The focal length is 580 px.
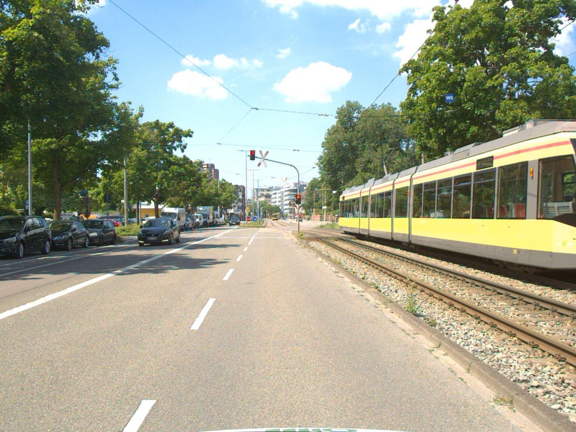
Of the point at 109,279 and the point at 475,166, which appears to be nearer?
the point at 109,279

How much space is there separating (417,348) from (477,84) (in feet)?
98.3

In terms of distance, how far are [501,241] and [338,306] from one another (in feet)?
22.3

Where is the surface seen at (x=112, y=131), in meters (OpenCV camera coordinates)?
(-11.53, -5.30, 37.98)

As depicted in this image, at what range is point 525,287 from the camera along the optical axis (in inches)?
506

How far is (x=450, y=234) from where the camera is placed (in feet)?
60.9

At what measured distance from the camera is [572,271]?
1327 cm

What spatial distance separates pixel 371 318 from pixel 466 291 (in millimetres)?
4625

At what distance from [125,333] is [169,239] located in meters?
24.4

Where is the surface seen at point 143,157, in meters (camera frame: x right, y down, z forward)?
(-13.65, -5.22, 54.55)

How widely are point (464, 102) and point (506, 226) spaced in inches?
876

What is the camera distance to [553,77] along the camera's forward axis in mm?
33350

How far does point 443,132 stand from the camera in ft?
118

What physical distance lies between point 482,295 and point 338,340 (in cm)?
570

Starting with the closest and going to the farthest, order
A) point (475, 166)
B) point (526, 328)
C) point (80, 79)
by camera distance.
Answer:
point (526, 328) < point (475, 166) < point (80, 79)

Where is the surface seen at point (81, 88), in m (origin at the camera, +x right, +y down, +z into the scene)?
(-9.69, -5.71, 27.16)

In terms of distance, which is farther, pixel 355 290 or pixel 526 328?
pixel 355 290

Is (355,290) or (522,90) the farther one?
(522,90)

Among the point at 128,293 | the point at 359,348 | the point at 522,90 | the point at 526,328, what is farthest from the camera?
the point at 522,90

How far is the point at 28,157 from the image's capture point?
35690mm

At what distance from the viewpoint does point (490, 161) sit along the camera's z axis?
51.0 feet

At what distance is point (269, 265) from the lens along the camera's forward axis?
1781 centimetres

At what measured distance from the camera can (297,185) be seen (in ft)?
150
